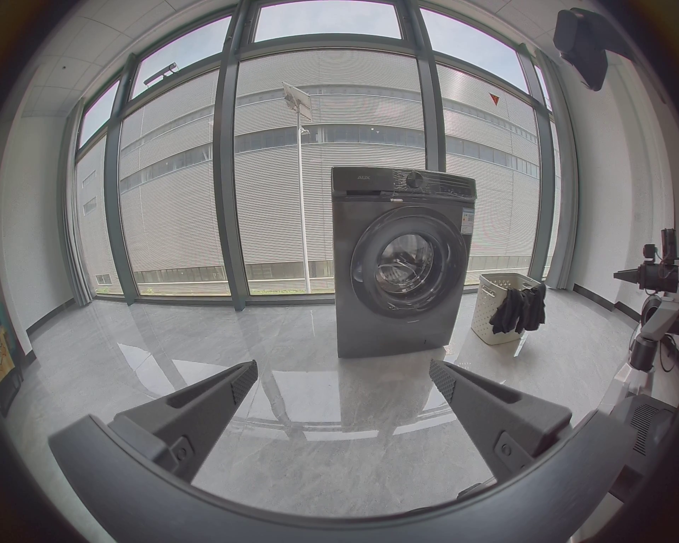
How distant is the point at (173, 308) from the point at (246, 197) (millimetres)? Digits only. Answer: 1191
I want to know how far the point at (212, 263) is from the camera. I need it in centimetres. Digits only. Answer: 132.3
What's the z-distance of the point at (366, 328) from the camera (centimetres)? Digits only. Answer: 77.5
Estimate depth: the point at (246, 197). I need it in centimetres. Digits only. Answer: 118.8
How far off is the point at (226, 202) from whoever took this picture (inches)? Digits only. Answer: 42.7
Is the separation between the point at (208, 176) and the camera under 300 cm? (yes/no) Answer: Yes
